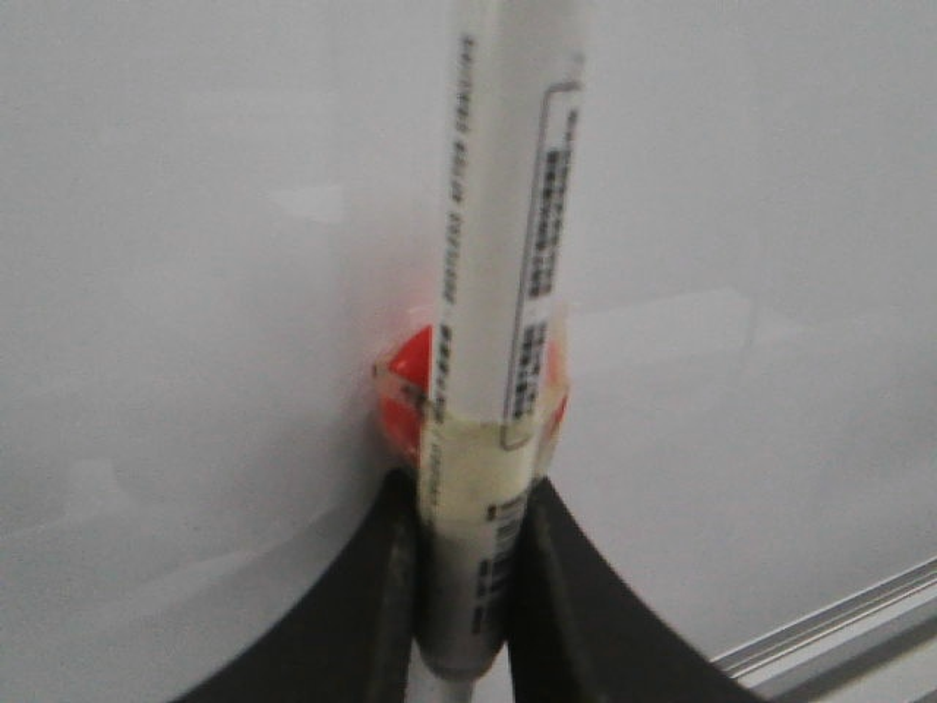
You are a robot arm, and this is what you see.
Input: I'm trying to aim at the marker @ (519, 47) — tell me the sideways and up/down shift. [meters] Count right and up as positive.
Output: 0.006, 0.072
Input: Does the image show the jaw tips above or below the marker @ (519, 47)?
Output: below
